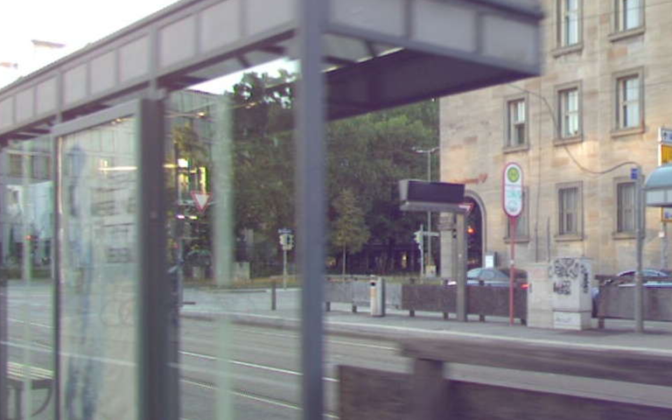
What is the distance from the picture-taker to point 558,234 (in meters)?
36.8

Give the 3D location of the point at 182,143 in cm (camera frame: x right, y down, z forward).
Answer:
(-74, -32, 468)

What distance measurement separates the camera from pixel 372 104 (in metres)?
5.37

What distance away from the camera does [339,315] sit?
3553 millimetres

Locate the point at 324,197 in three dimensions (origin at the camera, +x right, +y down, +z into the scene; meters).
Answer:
(-0.04, -0.05, 3.54)

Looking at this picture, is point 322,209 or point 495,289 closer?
point 322,209

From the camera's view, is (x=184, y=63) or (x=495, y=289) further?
(x=495, y=289)

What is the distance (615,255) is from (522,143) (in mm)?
8179

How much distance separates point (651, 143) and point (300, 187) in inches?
1085

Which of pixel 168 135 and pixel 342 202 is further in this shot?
pixel 168 135

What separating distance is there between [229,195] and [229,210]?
0.22ft

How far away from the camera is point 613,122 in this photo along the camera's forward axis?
34223 millimetres

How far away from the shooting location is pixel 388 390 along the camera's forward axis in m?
10.9

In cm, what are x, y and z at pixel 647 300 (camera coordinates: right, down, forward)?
(591, 168, 1595)

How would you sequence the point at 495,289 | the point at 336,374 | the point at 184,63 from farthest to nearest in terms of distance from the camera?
the point at 495,289, the point at 336,374, the point at 184,63

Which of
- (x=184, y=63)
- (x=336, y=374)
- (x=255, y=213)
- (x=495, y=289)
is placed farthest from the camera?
(x=495, y=289)

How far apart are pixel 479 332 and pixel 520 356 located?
12.0ft

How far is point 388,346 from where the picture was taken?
1701cm

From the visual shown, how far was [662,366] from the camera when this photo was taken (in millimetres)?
11561

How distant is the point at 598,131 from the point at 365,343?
67.7 ft

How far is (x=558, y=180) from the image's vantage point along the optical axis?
1454 inches

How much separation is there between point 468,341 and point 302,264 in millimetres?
13325

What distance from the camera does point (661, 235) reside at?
31.9m
